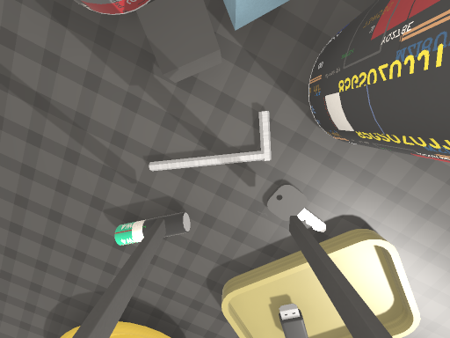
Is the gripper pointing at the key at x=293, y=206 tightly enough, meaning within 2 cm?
no
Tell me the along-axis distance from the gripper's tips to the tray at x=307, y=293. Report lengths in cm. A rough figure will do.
~2 cm
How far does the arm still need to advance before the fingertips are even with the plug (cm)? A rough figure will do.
~1 cm
